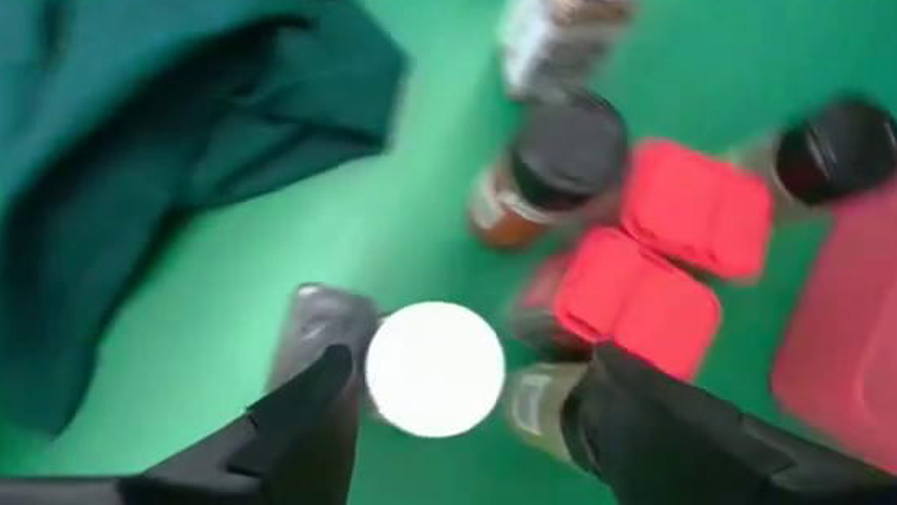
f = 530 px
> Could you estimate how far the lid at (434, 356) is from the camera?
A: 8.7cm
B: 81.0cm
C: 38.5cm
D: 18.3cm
D
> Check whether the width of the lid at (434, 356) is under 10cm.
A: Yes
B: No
A
